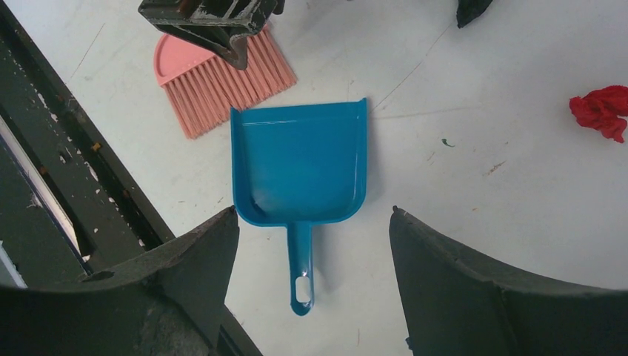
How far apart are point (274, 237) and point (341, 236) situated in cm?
6.2

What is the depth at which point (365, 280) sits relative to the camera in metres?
0.284

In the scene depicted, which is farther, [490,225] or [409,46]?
[409,46]

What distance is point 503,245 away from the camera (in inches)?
10.78

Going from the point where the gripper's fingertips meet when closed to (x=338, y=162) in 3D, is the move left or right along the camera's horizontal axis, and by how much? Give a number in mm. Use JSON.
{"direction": "right", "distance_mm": 22}

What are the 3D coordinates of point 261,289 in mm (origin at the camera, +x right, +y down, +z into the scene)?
(-51, 102, 293)

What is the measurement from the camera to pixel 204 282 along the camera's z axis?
103 mm

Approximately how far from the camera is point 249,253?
29.7 centimetres

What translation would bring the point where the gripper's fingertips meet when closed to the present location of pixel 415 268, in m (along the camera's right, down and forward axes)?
(0.035, 0.014, -0.042)

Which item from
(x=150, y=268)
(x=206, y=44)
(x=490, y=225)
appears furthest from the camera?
(x=490, y=225)

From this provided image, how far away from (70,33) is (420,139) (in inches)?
14.99

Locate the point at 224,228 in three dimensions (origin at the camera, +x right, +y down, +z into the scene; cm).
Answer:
(-3.6, 2.0, 12.5)

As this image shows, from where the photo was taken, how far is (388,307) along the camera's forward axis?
0.917 feet

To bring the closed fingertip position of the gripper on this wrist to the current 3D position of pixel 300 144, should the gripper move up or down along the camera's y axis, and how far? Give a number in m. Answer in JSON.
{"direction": "up", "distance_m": 0.048}

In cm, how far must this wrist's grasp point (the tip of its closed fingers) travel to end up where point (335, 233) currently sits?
14.6

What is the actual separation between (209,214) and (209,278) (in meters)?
0.209

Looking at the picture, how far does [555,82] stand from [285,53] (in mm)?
247

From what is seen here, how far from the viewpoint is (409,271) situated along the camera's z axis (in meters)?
0.115

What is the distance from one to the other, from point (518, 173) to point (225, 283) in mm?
264

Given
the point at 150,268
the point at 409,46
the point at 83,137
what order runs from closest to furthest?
1. the point at 150,268
2. the point at 409,46
3. the point at 83,137

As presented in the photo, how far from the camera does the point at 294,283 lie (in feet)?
0.884

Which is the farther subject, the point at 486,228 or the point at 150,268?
the point at 486,228

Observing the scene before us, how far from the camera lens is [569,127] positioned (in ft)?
0.906

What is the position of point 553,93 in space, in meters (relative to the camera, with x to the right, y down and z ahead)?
(0.210, -0.075, 0.280)

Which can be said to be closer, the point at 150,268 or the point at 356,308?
the point at 150,268

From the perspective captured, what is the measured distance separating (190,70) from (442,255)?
0.301 m

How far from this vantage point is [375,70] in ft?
0.982
